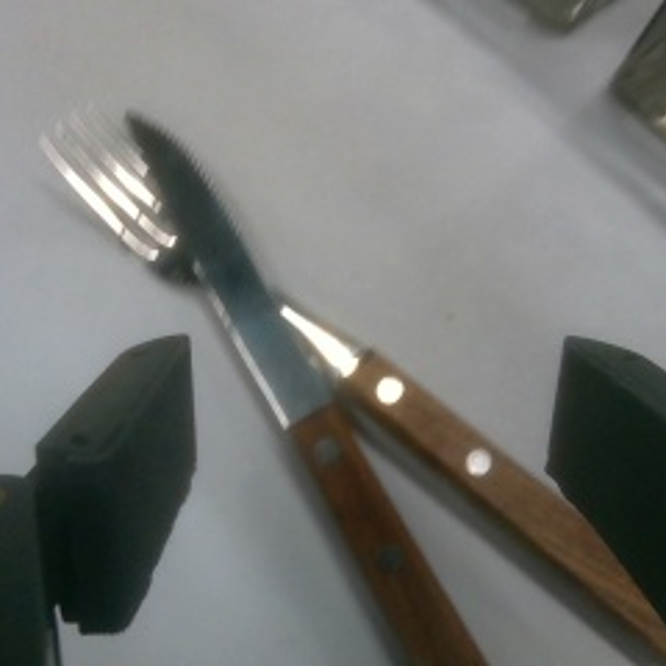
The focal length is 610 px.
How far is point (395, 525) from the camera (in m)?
0.138
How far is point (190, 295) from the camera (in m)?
0.168
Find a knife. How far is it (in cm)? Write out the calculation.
Pixel: (412, 598)
Edge pixels: (272, 408), (323, 379)
Size in the image = sqrt((323 - 272)**2 + (408 - 379)**2) = 59 px
Real size ~ 1.4 cm
Depth = focal length * real size / size in the image = 610 * 1.4 / 59 = 14.5 cm
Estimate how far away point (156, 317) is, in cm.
16.5
